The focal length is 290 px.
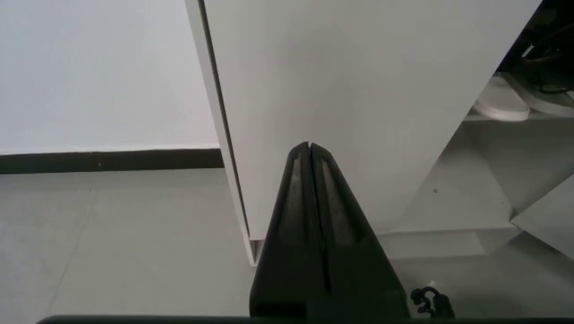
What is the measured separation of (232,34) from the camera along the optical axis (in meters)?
0.197

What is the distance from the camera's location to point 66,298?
49.9cm

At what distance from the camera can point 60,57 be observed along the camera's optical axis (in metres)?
0.462

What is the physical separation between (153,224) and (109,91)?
26.1 centimetres

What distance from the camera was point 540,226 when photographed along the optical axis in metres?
0.419

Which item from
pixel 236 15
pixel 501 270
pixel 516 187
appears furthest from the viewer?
pixel 501 270

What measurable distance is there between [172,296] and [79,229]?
0.243 m

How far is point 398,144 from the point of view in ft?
0.951

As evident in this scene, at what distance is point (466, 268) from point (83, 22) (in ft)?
2.493

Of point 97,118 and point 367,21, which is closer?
point 367,21

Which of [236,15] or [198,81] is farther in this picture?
[198,81]

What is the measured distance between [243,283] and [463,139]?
478mm

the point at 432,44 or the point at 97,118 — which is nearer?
the point at 432,44

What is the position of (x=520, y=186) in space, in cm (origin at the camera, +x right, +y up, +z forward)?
(35.6, -3.8, 44.3)

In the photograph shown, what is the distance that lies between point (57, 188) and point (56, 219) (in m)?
0.076

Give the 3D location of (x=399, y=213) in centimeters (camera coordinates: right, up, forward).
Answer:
(15.4, -7.1, 40.1)

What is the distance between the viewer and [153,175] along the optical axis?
0.642 meters

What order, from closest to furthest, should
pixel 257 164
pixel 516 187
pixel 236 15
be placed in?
pixel 236 15 → pixel 257 164 → pixel 516 187

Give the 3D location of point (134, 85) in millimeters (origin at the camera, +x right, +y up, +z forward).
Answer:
(-265, 132, 503)

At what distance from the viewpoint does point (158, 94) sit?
1.697 feet

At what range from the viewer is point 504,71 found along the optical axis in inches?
14.18

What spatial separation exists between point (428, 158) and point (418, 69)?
11.7 cm

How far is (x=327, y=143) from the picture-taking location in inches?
11.20
